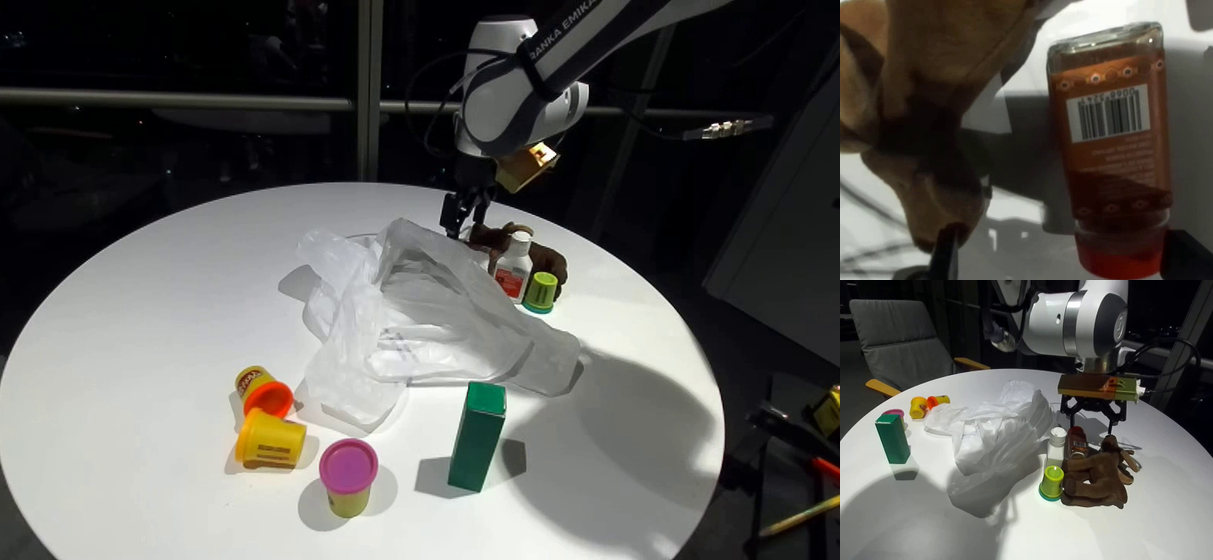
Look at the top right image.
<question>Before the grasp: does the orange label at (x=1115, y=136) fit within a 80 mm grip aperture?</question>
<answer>yes</answer>
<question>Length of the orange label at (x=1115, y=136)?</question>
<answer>62 mm</answer>
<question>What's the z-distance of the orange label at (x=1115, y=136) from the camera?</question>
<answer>151 mm</answer>
